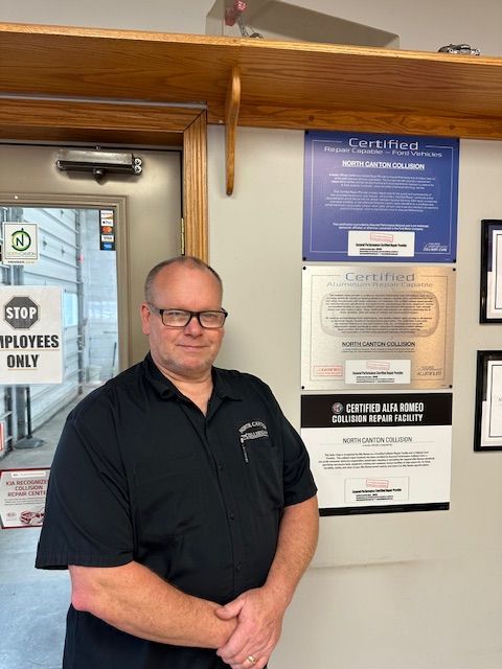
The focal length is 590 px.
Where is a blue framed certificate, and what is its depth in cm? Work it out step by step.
Location: (380, 198)
Edge pixels: (304, 193), (457, 202)
Apparent span = √((457 - 304)² + (202 - 193)²) = 153 px
Actual span ≈ 36.4 cm
Distance from the camera = focal length · actual span / apparent span = 590 · 36.4 / 153 = 140.4 cm
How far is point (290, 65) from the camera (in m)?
1.16
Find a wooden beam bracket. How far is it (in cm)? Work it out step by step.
Location: (231, 127)
Edge pixels: (228, 194), (234, 67)
Apparent span = √((234 - 228)² + (194 - 67)²) = 127 px
Actual span ≈ 26.4 cm
Distance from the camera = focal length · actual span / apparent span = 590 · 26.4 / 127 = 122.6 cm
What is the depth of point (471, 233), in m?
1.45
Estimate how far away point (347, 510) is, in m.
1.45
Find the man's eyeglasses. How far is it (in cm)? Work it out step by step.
Location: (187, 317)
Edge pixels: (150, 309), (224, 320)
Apparent span = √((224 - 150)² + (320 - 309)²) = 75 px
Actual span ≈ 13.9 cm
Distance from the camera = focal length · actual span / apparent span = 590 · 13.9 / 75 = 109.3 cm
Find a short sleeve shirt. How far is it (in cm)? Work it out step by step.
Location: (170, 499)
Edge pixels: (64, 668), (246, 376)
Apparent span = √((246 - 64)² + (668 - 376)²) = 344 px
Actual span ≈ 60.6 cm
Distance from the camera = focal length · actual span / apparent span = 590 · 60.6 / 344 = 103.9 cm
